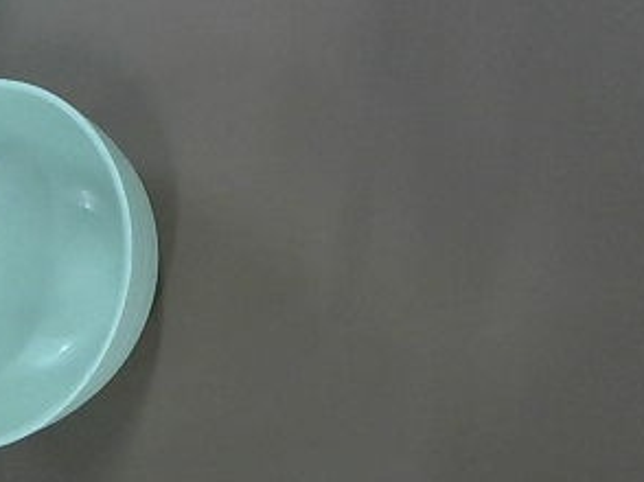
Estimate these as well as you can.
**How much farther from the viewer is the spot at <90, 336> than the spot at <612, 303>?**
~0.068 m.

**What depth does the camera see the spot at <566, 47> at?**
~0.361 m.

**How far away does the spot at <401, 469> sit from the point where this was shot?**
~0.370 m.

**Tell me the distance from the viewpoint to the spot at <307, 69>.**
~0.400 m.

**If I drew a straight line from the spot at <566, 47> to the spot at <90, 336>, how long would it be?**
~0.217 m.

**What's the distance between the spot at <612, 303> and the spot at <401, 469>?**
~0.096 m.

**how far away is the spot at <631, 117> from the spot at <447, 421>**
~0.127 m.

